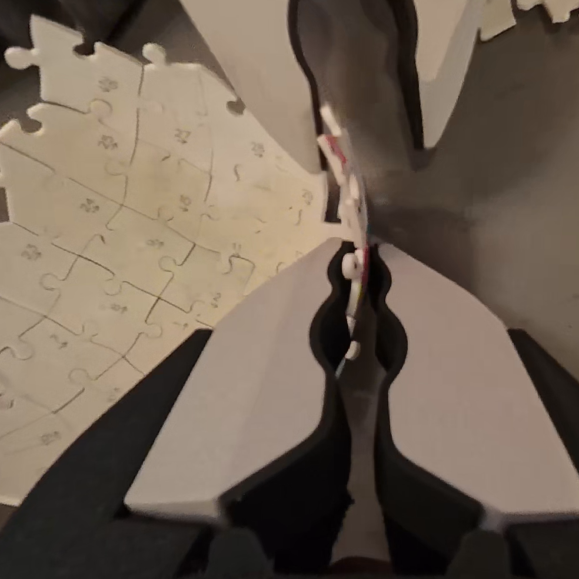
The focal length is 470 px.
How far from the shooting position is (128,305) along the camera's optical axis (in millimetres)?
172

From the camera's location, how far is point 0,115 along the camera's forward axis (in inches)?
11.73

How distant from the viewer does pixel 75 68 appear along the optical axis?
5.84 inches

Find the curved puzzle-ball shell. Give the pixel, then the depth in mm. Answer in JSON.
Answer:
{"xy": [93, 273], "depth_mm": 170}

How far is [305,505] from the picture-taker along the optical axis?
2.78 inches

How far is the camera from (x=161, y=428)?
3.06 inches

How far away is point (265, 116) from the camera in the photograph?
120 millimetres

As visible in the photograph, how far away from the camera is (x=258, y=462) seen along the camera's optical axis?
0.230 feet

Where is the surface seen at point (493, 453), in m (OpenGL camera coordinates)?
(0.031, -0.024, -0.066)

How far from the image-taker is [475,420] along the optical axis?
7.2 cm
